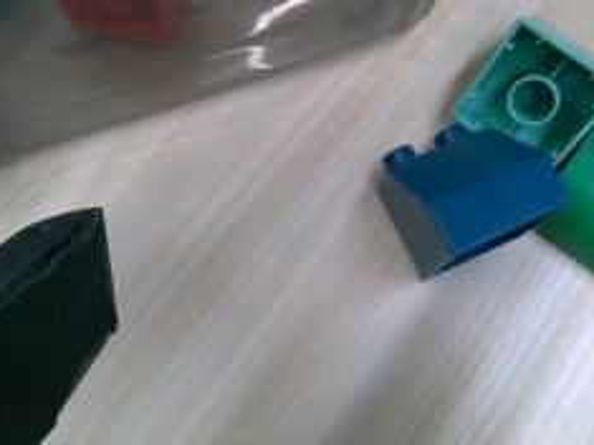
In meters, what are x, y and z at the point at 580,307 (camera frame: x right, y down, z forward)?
(0.077, 0.023, 0.146)

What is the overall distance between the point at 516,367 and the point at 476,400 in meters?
0.01

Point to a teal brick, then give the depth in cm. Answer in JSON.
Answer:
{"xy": [539, 94], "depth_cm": 14.5}

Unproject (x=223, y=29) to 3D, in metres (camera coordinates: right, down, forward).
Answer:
(-0.023, -0.061, 0.170)

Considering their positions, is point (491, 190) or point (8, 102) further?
point (8, 102)

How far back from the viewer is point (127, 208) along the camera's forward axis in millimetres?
155

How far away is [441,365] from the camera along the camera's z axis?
14.2 centimetres

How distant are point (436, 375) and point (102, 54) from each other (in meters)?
0.13

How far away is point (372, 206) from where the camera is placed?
0.15 m

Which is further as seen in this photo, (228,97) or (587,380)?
(228,97)

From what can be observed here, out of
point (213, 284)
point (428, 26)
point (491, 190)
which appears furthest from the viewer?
point (428, 26)

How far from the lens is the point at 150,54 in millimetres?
167

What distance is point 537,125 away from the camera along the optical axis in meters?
0.15

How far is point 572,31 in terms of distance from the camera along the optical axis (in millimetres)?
171

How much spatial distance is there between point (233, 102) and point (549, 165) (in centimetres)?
9.0

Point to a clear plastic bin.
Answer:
(104,64)

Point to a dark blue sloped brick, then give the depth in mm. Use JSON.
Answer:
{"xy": [471, 208], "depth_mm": 124}

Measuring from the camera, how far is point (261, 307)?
0.15m

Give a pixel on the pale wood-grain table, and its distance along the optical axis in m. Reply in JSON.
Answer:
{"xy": [231, 317], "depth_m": 0.147}

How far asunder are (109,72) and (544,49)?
0.407 feet

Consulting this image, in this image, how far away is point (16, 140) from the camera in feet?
0.52
